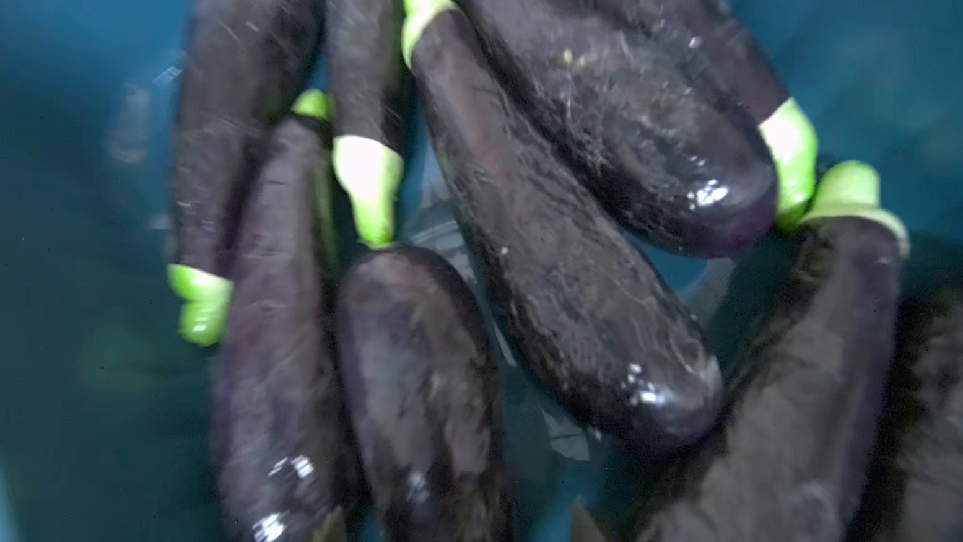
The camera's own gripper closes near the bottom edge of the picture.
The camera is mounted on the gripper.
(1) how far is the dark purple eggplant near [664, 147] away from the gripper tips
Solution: 0.109 metres
